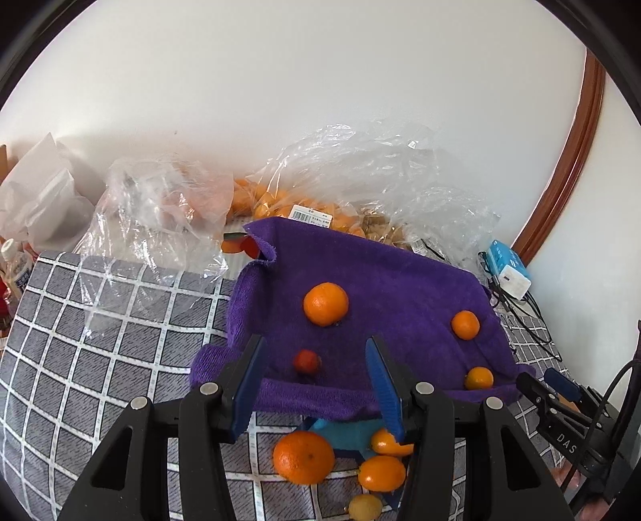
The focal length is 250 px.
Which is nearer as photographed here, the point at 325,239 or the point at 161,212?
the point at 161,212

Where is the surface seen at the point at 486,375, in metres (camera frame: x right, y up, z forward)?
(0.185, -0.105, 0.206)

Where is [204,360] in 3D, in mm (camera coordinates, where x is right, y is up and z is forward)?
(-72, -52, 140)

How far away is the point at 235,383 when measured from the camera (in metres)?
0.077

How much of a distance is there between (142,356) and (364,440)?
19.6 cm

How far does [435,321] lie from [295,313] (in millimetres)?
178

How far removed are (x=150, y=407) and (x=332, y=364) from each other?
0.547ft

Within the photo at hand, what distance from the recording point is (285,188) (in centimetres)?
33.3

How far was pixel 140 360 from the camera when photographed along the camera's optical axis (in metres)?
0.157

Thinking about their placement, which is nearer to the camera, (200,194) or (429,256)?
(200,194)

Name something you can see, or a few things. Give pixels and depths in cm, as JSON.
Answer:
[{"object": "blue scrap", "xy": [344, 431], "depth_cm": 17.0}, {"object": "purple towel", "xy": [401, 281], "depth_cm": 32.5}, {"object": "small red fruit", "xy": [306, 362], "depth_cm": 18.2}]

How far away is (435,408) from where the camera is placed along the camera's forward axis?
6.4 cm

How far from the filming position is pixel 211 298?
21.9 cm

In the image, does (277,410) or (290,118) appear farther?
(290,118)

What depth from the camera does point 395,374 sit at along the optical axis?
3.31 inches

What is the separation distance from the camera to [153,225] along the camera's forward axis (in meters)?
0.216

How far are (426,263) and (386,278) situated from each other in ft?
0.231

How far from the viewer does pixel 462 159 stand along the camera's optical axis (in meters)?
0.386
